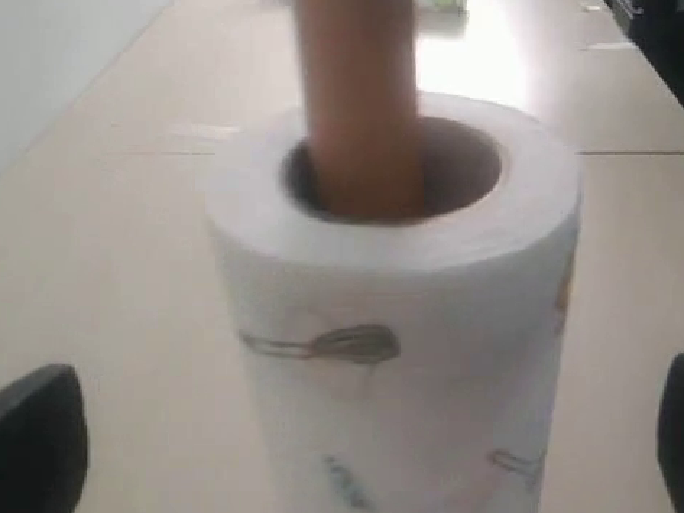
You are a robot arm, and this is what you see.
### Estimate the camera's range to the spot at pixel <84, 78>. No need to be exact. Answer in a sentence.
The distance between the lens and the spot at pixel <84, 78> is 34 in.

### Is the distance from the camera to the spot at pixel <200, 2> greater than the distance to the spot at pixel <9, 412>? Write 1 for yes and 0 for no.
1

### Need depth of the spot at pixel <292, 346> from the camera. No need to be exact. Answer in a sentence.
The spot at pixel <292, 346> is at a depth of 6 in.

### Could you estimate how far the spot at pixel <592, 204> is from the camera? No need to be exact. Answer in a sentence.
In this image, the depth of the spot at pixel <592, 204> is roughly 24 in.

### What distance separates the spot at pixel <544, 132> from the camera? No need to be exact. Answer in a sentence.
The depth at the spot at pixel <544, 132> is 6 in.

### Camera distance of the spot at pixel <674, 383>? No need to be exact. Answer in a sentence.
The z-distance from the camera to the spot at pixel <674, 383> is 5 in.

